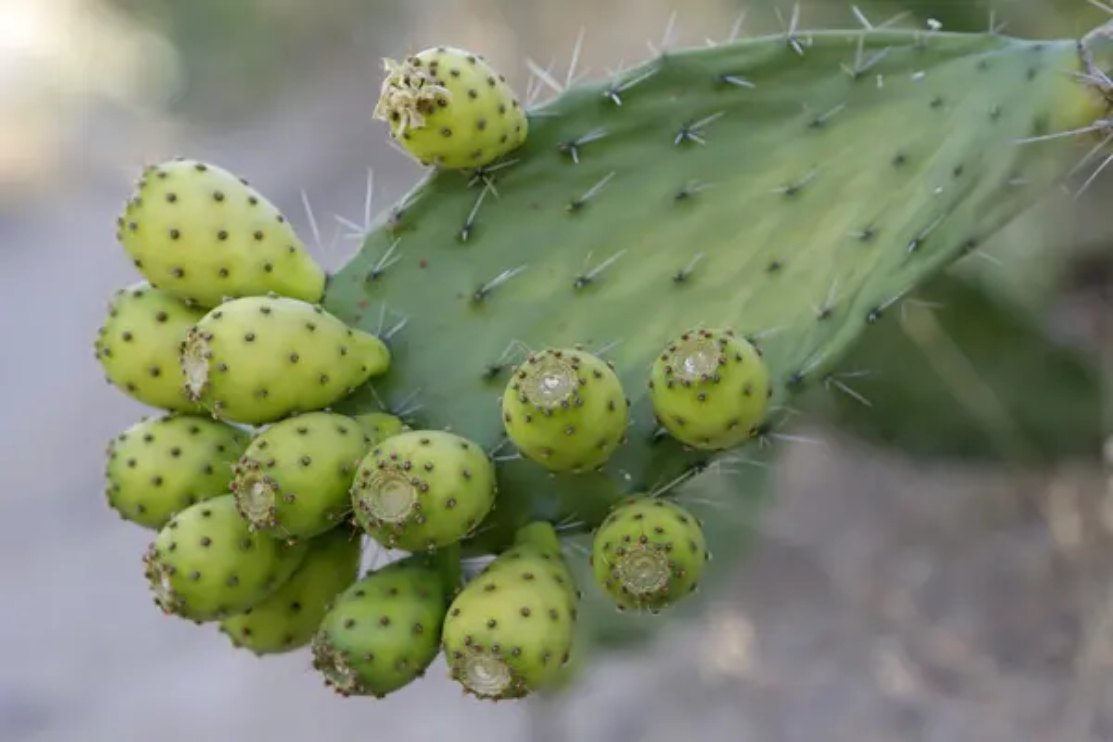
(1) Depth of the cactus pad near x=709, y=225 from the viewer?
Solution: 672 mm.
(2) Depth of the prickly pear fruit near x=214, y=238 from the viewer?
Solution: 617 mm.
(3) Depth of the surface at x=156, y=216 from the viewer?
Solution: 611 mm.
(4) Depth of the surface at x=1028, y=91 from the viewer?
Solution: 691 mm.
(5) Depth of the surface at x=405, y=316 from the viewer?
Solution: 653 mm.
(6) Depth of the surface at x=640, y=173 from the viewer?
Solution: 676 mm.
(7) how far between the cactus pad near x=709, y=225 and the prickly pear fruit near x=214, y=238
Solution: 178 mm.
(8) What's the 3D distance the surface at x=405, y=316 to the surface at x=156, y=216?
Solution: 95 mm.
